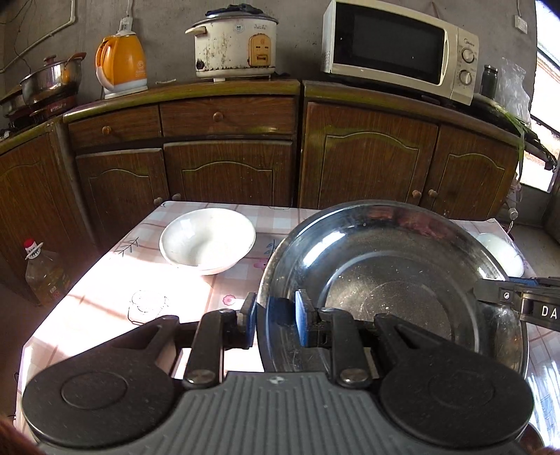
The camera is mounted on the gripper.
From where this photo was taken, how far away is the steel bowl at (364, 258)? 0.204 meters.
the white bowl at (205, 240), width I'd estimate 0.152 meters.
Can you measure the white microwave oven at (374, 40) to the white bowl at (205, 240)? Approximately 0.668 meters.
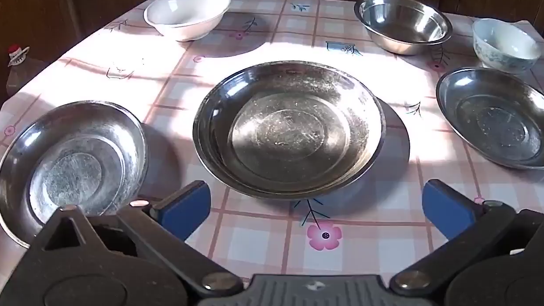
From where this photo was taken, how far away is the steel bowl at (279, 130)? 0.387 meters.
the steel bowl at (279, 130), width I'd estimate 0.213 meters.
Can you measure the white bowl at (496, 37) to the steel bowl at (279, 130)? Approximately 0.434 meters.
